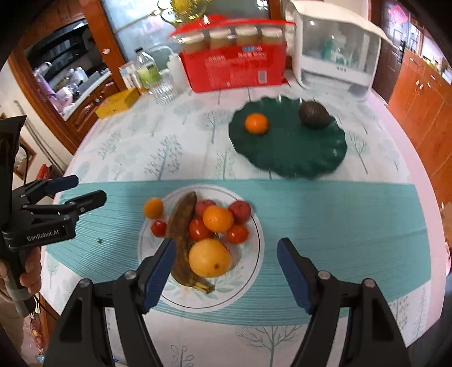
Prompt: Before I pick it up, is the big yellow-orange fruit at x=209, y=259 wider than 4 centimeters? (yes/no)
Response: yes

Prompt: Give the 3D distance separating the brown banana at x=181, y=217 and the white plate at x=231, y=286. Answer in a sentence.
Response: The distance from the brown banana at x=181, y=217 to the white plate at x=231, y=286 is 12.0 centimeters.

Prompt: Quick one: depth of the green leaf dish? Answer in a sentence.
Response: From the lens, the green leaf dish is about 29.8 centimeters away.

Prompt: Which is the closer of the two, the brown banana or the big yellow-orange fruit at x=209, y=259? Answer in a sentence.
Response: Between the big yellow-orange fruit at x=209, y=259 and the brown banana, the nearer to the camera turns out to be the big yellow-orange fruit.

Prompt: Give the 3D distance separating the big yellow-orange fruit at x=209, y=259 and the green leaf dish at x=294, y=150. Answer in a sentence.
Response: The distance of the big yellow-orange fruit at x=209, y=259 from the green leaf dish at x=294, y=150 is about 23.9 centimeters.

